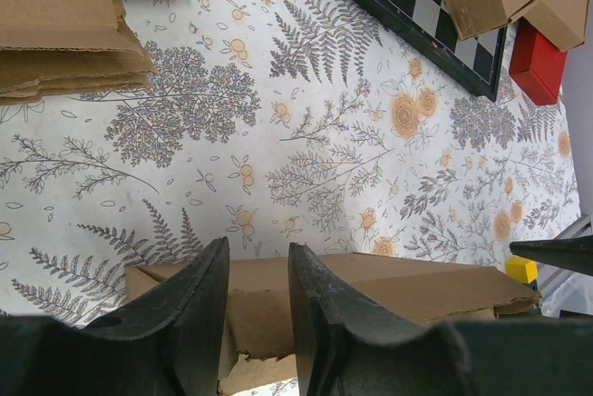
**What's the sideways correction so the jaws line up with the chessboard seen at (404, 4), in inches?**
right by 5.4

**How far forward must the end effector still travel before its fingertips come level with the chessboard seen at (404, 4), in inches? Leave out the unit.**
11.9

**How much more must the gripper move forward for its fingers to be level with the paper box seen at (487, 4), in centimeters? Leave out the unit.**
30.8

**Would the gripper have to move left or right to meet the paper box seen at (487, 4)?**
right

